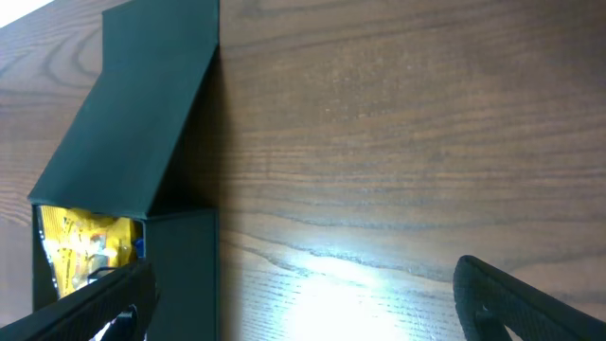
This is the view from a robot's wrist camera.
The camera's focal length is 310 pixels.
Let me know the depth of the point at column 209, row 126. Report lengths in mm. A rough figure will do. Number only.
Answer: 313
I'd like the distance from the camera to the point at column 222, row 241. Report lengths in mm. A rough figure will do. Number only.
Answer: 308
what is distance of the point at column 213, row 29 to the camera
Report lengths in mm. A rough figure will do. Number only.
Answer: 308
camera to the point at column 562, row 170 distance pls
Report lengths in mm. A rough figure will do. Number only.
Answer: 181
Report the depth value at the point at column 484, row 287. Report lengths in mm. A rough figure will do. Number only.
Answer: 79
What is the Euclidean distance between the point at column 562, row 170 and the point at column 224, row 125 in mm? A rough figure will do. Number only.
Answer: 265
